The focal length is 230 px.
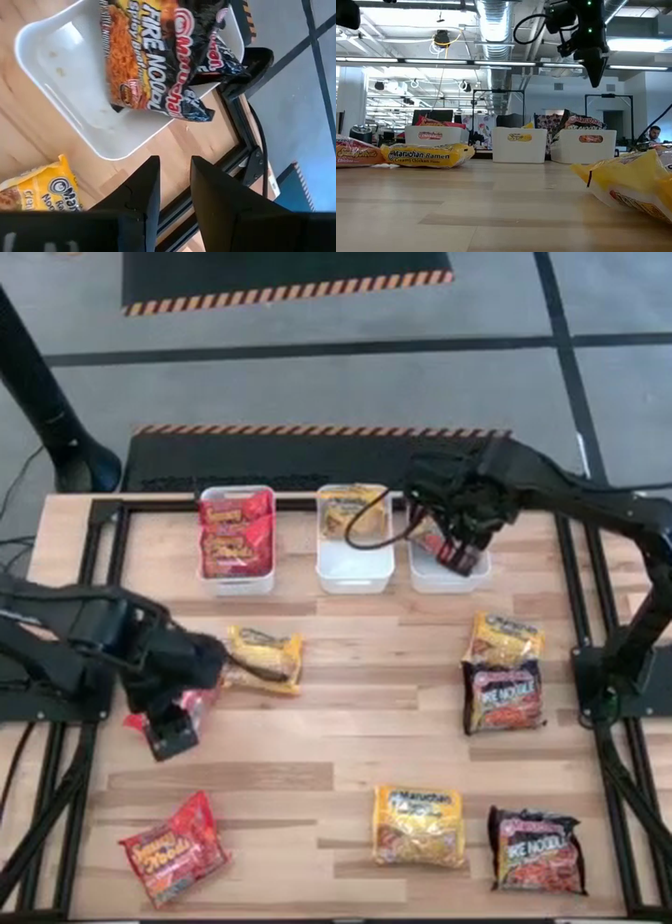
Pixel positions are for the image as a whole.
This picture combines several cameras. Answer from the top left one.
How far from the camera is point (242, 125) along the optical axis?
14.86 inches

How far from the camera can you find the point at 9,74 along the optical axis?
226 mm

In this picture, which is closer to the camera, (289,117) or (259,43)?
(259,43)

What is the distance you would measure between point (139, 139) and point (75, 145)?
0.10m

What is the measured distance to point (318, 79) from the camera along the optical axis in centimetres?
178.8

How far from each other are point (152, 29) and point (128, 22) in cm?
2.6

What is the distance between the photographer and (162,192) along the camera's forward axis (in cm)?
36.0

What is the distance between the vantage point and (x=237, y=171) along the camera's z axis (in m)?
0.41

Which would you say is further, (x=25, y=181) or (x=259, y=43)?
(x=259, y=43)

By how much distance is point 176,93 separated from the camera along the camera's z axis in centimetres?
19.1

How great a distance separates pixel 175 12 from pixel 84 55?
0.430ft

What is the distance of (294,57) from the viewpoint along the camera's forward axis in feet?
5.24

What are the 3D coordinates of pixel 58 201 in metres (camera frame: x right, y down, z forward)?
(-0.128, 0.088, 0.255)

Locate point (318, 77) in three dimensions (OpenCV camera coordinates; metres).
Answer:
(1.148, -0.366, 1.783)

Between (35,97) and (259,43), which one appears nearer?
(35,97)

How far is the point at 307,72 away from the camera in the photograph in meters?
1.71

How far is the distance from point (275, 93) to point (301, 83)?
0.27 meters

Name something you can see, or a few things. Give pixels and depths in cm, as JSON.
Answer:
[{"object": "black packet", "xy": [159, 57], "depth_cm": 19.5}]
